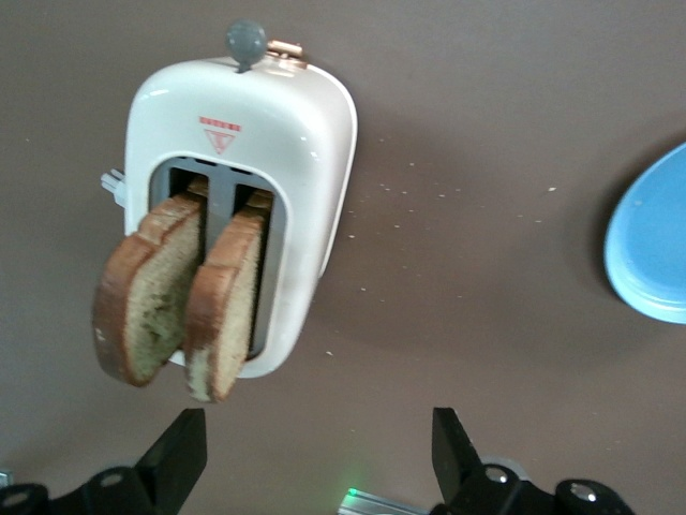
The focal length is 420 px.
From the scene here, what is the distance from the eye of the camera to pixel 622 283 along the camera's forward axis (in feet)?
1.344

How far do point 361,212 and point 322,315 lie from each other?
0.136 metres

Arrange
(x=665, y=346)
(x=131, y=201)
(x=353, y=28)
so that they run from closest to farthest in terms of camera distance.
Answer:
(x=131, y=201), (x=353, y=28), (x=665, y=346)

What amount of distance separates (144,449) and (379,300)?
45.2 cm

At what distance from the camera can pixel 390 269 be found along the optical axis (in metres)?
0.450

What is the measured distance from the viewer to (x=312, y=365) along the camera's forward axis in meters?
0.521

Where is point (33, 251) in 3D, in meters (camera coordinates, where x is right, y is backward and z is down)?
(-0.366, -0.481, -0.012)

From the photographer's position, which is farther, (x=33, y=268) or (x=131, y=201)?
(x=33, y=268)

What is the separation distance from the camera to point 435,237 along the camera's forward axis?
428 mm

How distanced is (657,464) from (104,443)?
0.787 metres

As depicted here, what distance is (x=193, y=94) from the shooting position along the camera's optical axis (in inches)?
8.99

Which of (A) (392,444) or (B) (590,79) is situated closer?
(B) (590,79)

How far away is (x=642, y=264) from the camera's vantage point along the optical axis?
1.353 ft

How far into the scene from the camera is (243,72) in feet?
0.776

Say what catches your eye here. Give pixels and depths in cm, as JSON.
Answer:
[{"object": "blue plate", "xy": [649, 251], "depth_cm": 40.6}, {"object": "toaster", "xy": [240, 141], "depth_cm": 23.7}]

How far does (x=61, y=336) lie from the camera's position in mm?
539

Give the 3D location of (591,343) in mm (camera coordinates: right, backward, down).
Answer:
(278, -469, 93)

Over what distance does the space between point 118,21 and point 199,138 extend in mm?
220
